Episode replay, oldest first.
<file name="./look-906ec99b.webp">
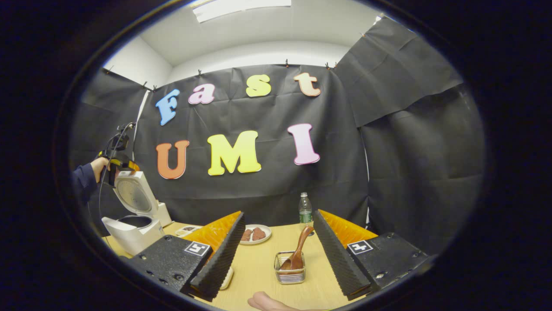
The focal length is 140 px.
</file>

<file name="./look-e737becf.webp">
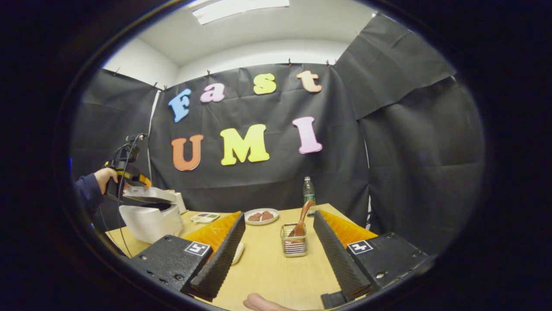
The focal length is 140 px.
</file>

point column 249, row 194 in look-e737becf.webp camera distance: 94.1 cm.
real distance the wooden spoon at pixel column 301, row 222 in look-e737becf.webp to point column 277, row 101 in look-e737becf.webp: 98.7 cm.
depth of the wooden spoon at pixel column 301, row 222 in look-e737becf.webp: 40.9 cm.
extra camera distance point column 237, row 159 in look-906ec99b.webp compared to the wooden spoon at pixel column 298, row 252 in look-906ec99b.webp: 57.3 cm.
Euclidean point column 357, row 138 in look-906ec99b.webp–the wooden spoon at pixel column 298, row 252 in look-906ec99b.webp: 90.7 cm.
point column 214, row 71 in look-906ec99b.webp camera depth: 97.7 cm.
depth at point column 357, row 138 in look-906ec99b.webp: 88.7 cm.
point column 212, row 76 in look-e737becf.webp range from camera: 106.4 cm.
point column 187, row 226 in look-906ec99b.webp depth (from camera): 63.3 cm.
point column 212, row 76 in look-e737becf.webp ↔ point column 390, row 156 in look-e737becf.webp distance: 165.5 cm.
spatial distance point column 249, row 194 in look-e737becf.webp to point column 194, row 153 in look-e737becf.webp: 55.1 cm.
